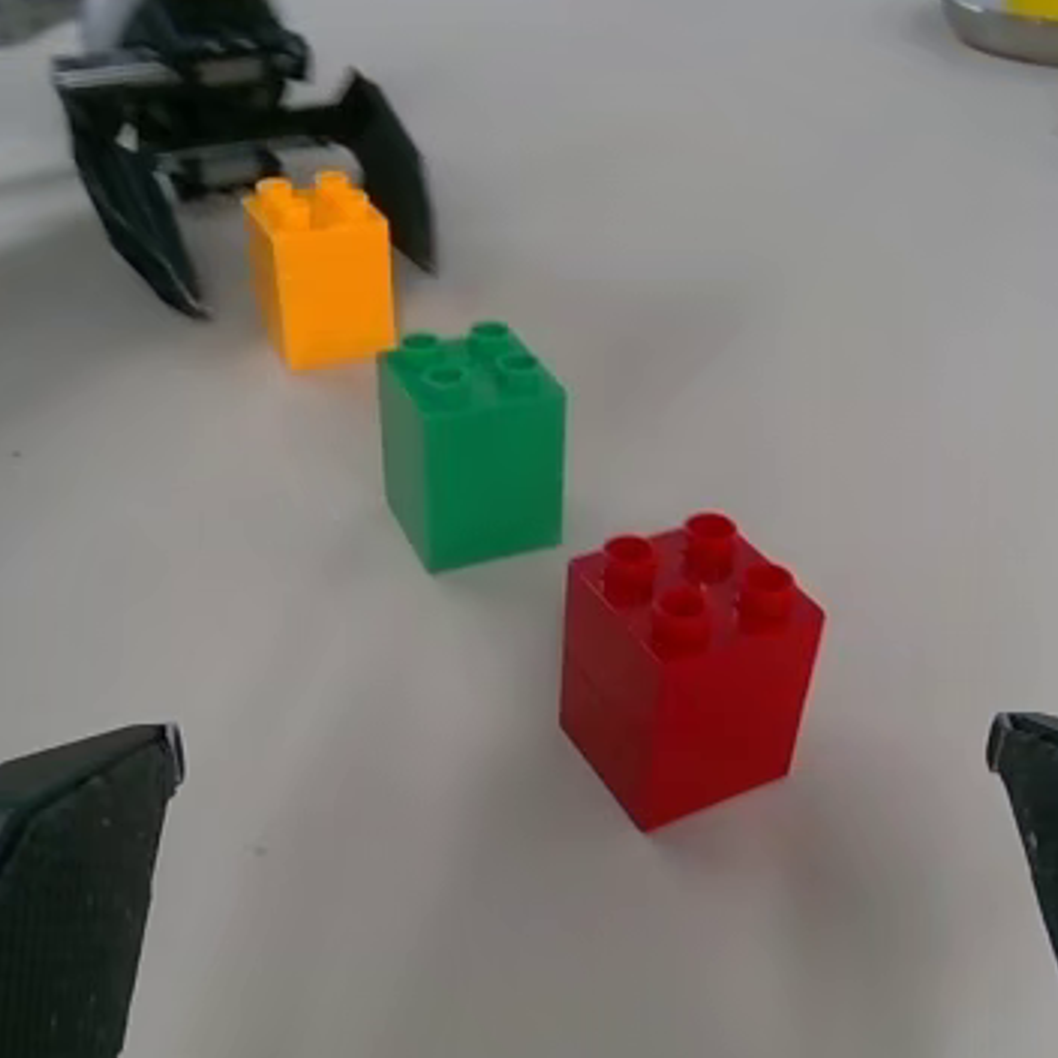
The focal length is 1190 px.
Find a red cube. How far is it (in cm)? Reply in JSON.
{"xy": [689, 665], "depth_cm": 18.1}
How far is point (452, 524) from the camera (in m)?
0.252
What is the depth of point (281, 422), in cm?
30.5
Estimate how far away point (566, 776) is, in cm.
21.3
